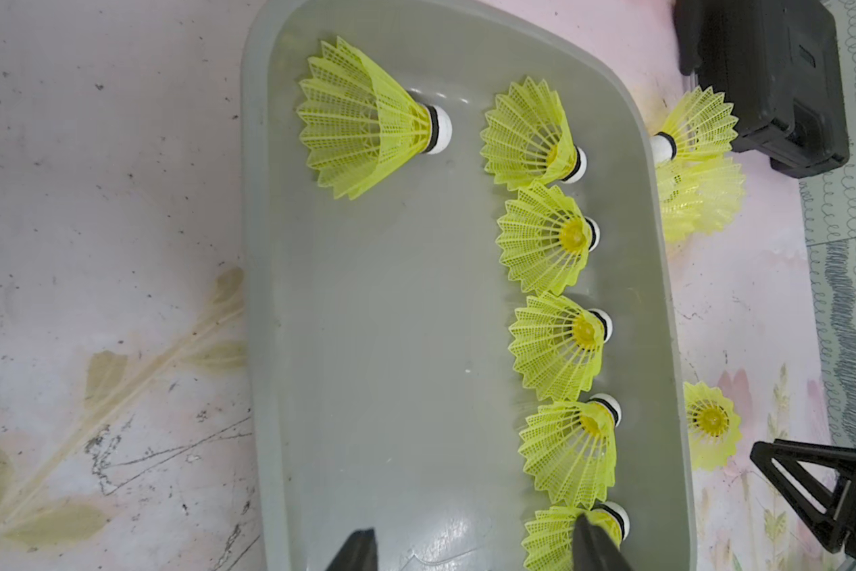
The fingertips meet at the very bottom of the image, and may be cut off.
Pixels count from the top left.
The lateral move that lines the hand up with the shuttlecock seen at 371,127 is 4.8 cm to the left.
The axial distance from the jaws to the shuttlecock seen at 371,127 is 15.6 cm.
